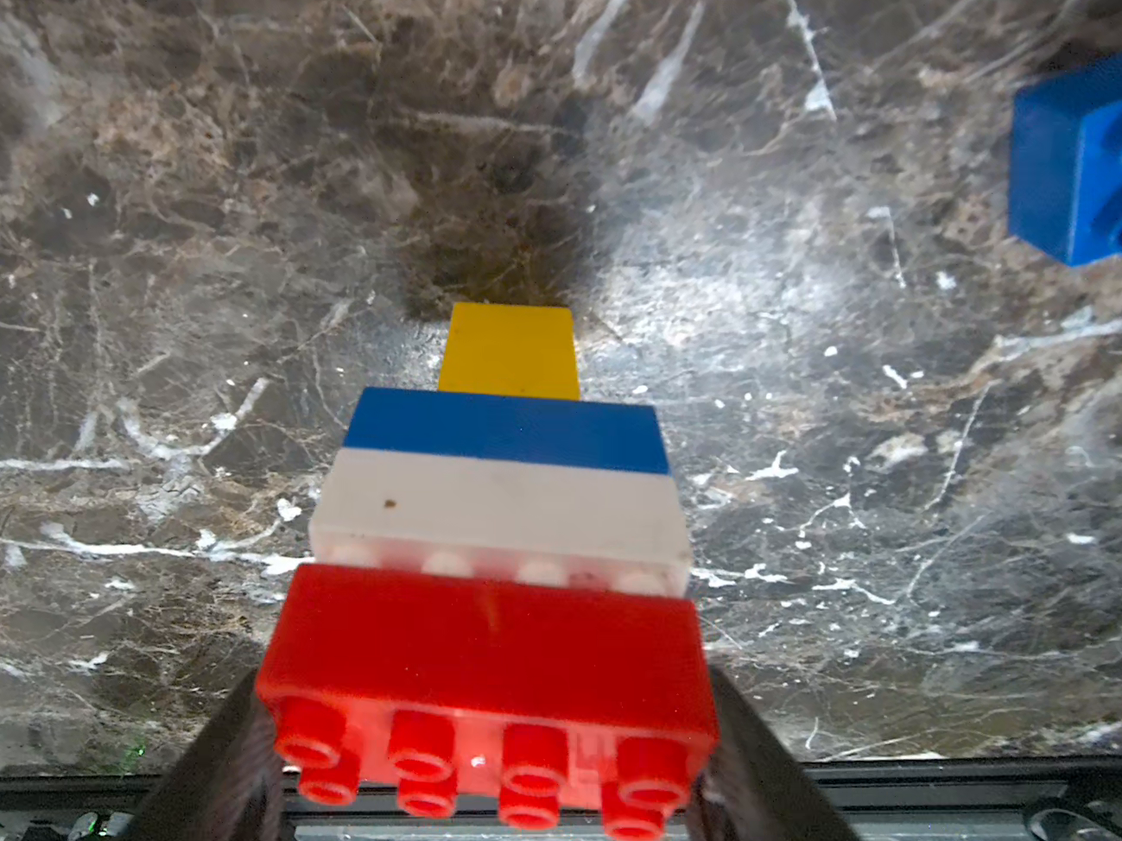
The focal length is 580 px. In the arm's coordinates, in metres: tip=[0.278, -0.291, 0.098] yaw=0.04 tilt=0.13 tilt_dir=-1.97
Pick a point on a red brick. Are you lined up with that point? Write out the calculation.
Red brick: at (484, 656)
Spot straight below the gripper: (481, 706)
Gap right in the picture ~ 0.001 m
Gap up in the picture ~ 0.017 m
Picture right, in the arm's axes = (cos(yaw), sin(yaw)) = (cos(0.04), sin(0.04)) = (0.999, 0.040)
Picture up, in the arm's axes = (-sin(yaw), cos(yaw)) = (-0.040, 0.999)
Move = gap right * picture right + gap up * picture up = 0.001 * (0.999, 0.040) + 0.017 * (-0.040, 0.999) = (0.000, 0.017) m
Target = tip + move = (0.278, -0.291) + (0.000, 0.017) = (0.278, -0.274) m
Distance to move = sqrt(0.000**2 + 0.017**2) = 0.017 m
Lined up (within 0.02 m)? 0.017 < 0.02, so yes
